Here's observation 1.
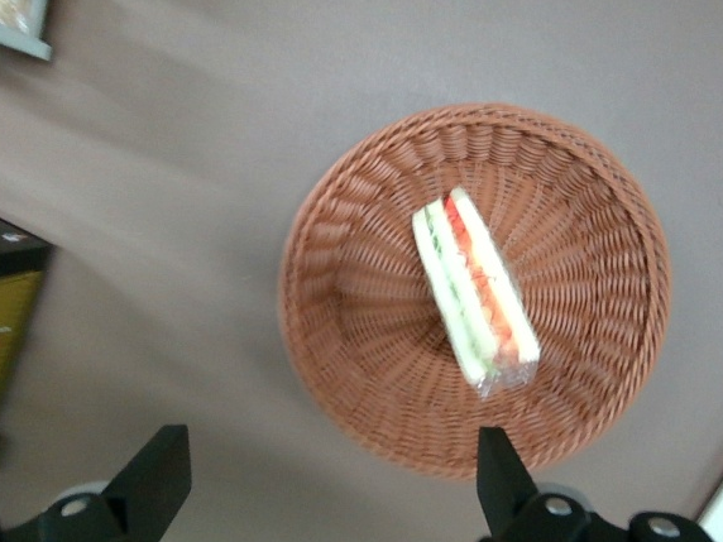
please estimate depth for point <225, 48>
41 centimetres

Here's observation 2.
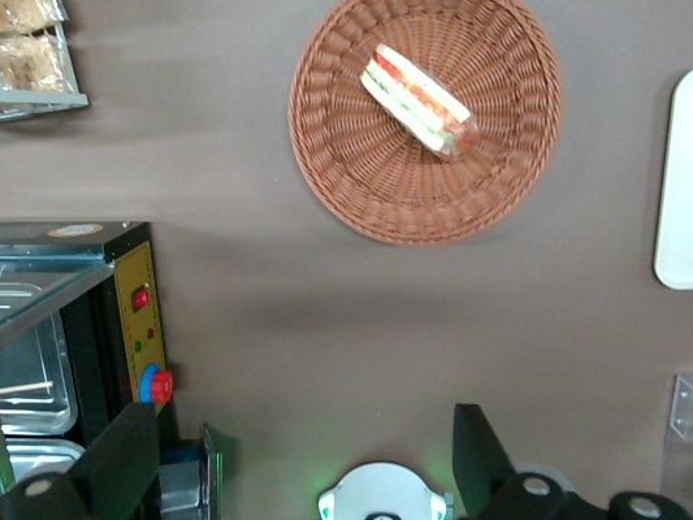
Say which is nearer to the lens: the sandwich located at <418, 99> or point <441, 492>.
the sandwich located at <418, 99>

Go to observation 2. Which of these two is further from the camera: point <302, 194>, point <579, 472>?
point <579, 472>

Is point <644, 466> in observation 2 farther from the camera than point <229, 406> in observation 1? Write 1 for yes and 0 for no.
1

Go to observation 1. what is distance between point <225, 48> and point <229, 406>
32 centimetres

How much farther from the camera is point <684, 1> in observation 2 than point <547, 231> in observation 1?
15 centimetres

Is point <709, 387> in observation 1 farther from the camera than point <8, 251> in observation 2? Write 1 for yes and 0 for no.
0

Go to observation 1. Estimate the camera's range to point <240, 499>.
48 centimetres

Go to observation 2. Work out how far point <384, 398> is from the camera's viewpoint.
72 centimetres

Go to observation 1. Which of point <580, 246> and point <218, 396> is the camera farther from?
point <218, 396>

